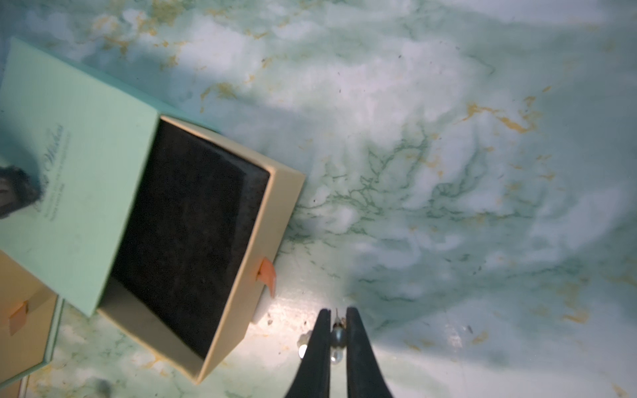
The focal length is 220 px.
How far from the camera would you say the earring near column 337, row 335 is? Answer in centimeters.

7.9 cm.

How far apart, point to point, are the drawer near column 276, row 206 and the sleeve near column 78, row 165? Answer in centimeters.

About 9.0 cm.

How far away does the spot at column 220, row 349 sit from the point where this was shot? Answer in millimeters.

About 92 mm.

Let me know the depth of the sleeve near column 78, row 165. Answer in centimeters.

9.7 cm.

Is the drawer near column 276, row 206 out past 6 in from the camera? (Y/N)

N

